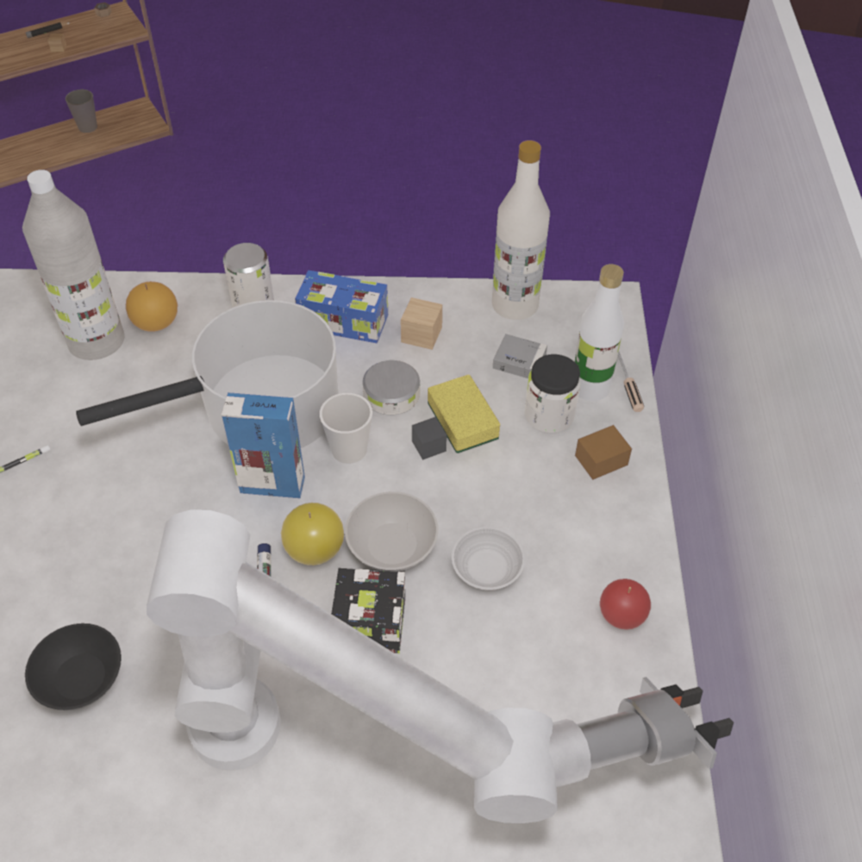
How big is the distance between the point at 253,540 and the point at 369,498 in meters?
0.165

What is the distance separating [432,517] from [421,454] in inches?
4.98

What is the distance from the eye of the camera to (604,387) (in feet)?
5.066

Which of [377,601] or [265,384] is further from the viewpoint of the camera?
[265,384]

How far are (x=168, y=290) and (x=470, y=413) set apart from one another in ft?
1.688

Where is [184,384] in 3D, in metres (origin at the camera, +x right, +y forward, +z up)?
(-0.335, 1.420, 0.063)

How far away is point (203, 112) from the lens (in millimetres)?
3214

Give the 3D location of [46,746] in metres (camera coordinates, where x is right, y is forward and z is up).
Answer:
(-0.450, 1.225, -0.369)

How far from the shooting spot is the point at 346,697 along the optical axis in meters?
0.987

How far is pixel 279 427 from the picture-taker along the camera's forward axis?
1326mm

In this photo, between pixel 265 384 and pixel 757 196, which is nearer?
pixel 757 196

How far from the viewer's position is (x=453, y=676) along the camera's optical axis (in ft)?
4.209

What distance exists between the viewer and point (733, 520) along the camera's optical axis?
4.517ft

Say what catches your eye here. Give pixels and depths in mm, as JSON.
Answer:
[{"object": "sponge", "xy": [463, 413], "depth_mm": 1499}, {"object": "box", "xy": [346, 304], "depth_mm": 1590}]

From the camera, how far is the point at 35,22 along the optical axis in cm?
352.9

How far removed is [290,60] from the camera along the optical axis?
11.137 feet

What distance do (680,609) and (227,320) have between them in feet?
2.463

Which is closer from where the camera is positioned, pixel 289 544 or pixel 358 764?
pixel 358 764
